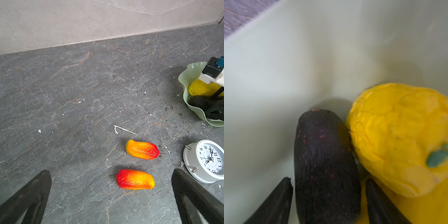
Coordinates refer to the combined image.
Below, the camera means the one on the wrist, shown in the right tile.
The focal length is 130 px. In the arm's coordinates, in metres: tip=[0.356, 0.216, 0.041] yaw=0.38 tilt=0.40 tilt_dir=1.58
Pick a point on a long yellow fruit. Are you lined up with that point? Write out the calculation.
Long yellow fruit: pixel (442, 196)
Where the gripper would land: (329, 183)
Gap right in the picture: about 0.068 m
Gap up in the picture: about 0.001 m
Picture right, in the arm's axes = (cos(yaw), sin(yaw)) = (cos(0.38), sin(0.38)) = (0.929, 0.371)
Picture up, in the arm's axes = (-sin(yaw), cos(yaw)) = (-0.371, 0.929)
Move = gap right * picture right + gap up * picture up = 0.068 * (0.929, 0.371) + 0.001 * (-0.371, 0.929) = (0.063, 0.026) m
New position = tip + move = (0.356, 0.216) + (0.063, 0.026) = (0.419, 0.242) m
Length of the move = sqrt(0.063^2 + 0.026^2) = 0.068 m
Lined up (within 0.02 m)? 0.068 >= 0.02, so no
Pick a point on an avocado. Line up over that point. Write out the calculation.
Avocado: pixel (325, 155)
Where the gripper would land: (329, 183)
Gap right in the picture: about -0.004 m
Gap up in the picture: about 0.025 m
Picture right, in the arm's axes = (cos(yaw), sin(yaw)) = (cos(0.38), sin(0.38)) = (0.929, 0.371)
Picture up, in the arm's axes = (-sin(yaw), cos(yaw)) = (-0.371, 0.929)
Move = gap right * picture right + gap up * picture up = -0.004 * (0.929, 0.371) + 0.025 * (-0.371, 0.929) = (-0.013, 0.022) m
New position = tip + move = (0.356, 0.216) + (-0.013, 0.022) = (0.343, 0.238) m
Length of the move = sqrt((-0.013)^2 + 0.022^2) = 0.026 m
Lined up before the move (within 0.02 m)? 0.026 >= 0.02, so no
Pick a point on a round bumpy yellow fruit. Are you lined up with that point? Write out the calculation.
Round bumpy yellow fruit: pixel (405, 135)
Where the gripper would land: (329, 183)
Gap right in the picture: about 0.038 m
Gap up in the picture: about 0.040 m
Picture right, in the arm's axes = (cos(yaw), sin(yaw)) = (cos(0.38), sin(0.38)) = (0.929, 0.371)
Picture up, in the arm's axes = (-sin(yaw), cos(yaw)) = (-0.371, 0.929)
Move = gap right * picture right + gap up * picture up = 0.038 * (0.929, 0.371) + 0.040 * (-0.371, 0.929) = (0.020, 0.051) m
New position = tip + move = (0.356, 0.216) + (0.020, 0.051) = (0.376, 0.267) m
Length of the move = sqrt(0.020^2 + 0.051^2) = 0.055 m
Lined up (within 0.02 m)? 0.055 >= 0.02, so no
